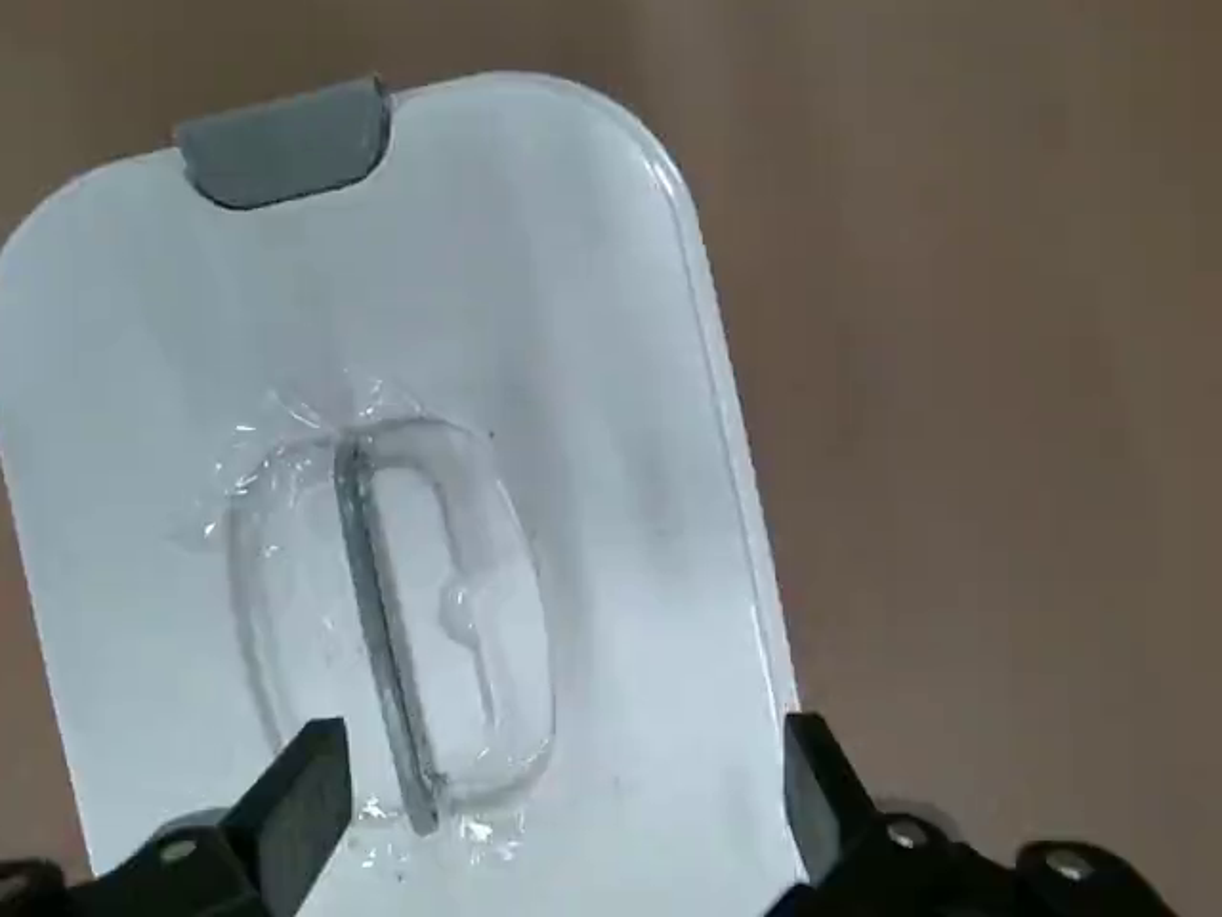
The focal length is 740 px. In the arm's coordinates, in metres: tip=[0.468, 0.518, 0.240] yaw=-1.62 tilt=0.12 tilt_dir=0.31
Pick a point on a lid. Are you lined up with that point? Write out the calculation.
Lid: at (506, 277)
Spot straight below the gripper: (595, 642)
Offset right in the picture ≈ -0.025 m
Offset up in the picture ≈ 0.110 m
Picture right, in the arm's axes = (cos(yaw), sin(yaw)) = (cos(-1.62), sin(-1.62)) = (-0.049, -0.999)
Picture up, in the arm's axes = (-sin(yaw), cos(yaw)) = (0.999, -0.049)
Move = offset right · picture right + offset up · picture up = -0.025 · (-0.049, -0.999) + 0.110 · (0.999, -0.049) = (0.111, 0.020) m
Goal = tip + move = (0.468, 0.518) + (0.111, 0.020) = (0.579, 0.538) m
Distance to move = √(0.111² + 0.020²) = 0.113 m
Lined up (within 0.02 m)? 0.113 ≥ 0.02, so no
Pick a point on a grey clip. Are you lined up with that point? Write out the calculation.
Grey clip: at (277, 151)
Spot straight below the gripper: (595, 642)
Offset right in the picture ≈ -0.093 m
Offset up in the picture ≈ 0.148 m
Picture right, in the arm's axes = (cos(yaw), sin(yaw)) = (cos(-1.62), sin(-1.62)) = (-0.049, -0.999)
Picture up, in the arm's axes = (-sin(yaw), cos(yaw)) = (0.999, -0.049)
Move = offset right · picture right + offset up · picture up = -0.093 · (-0.049, -0.999) + 0.148 · (0.999, -0.049) = (0.152, 0.086) m
Goal = tip + move = (0.468, 0.518) + (0.152, 0.086) = (0.620, 0.604) m
Distance to move = √(0.152² + 0.086²) = 0.175 m
Lined up (within 0.02 m)? 0.175 ≥ 0.02, so no
